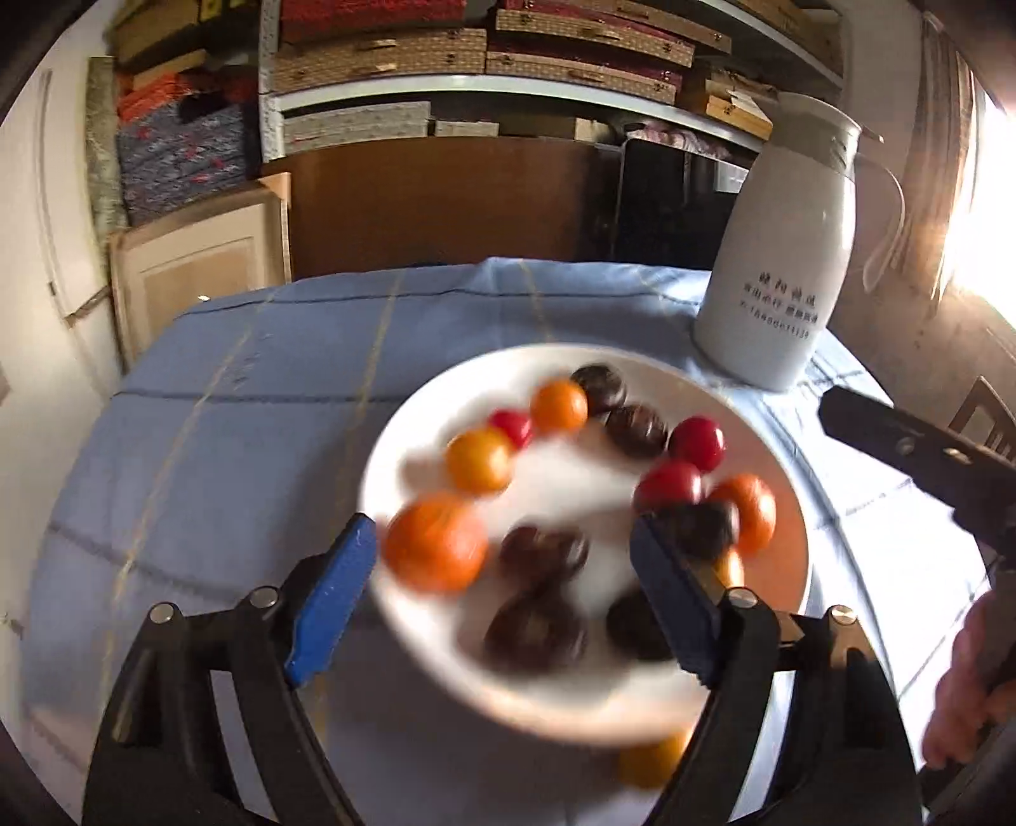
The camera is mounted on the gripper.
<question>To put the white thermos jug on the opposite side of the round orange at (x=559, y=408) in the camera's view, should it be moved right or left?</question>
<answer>left</answer>
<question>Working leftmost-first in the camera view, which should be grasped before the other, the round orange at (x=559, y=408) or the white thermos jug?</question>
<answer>the round orange</answer>
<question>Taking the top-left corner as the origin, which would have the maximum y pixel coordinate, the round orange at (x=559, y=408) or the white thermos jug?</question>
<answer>the round orange</answer>
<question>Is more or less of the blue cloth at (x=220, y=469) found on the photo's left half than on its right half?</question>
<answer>more</answer>
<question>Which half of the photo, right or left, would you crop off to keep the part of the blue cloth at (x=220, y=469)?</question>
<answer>right</answer>
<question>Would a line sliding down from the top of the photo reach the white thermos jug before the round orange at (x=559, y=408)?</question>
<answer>yes</answer>
